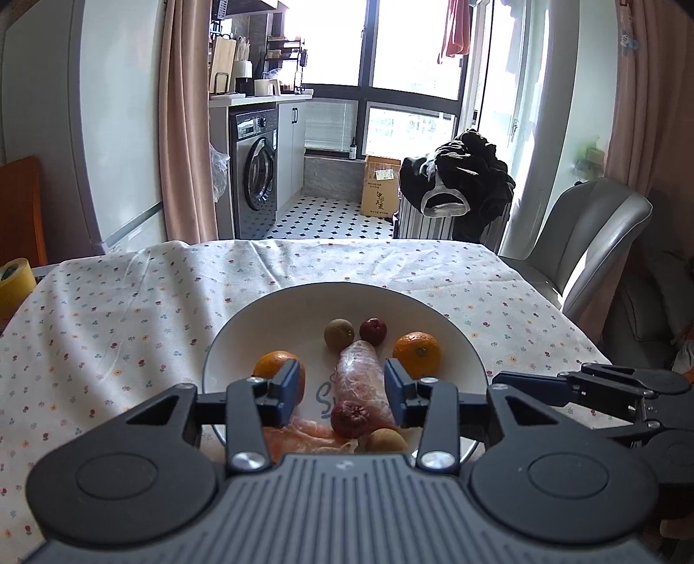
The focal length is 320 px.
Q1. What's the range from the camera to point (582, 208)?
[A] 0.9 meters
[B] 0.6 meters
A1. A

Q2. Quick check: how far is point (494, 51) from point (279, 57)?
[A] 2.9 meters
[B] 1.7 meters
[C] 1.0 meters
[D] 0.6 meters
A2. B

Q3. I want to know how far point (427, 141) is from the camera.
[A] 4.5 meters
[B] 2.5 meters
A3. B

Q4. quick q: point (280, 42) farther from cam than point (494, 51)?
[A] Yes
[B] No
A4. A

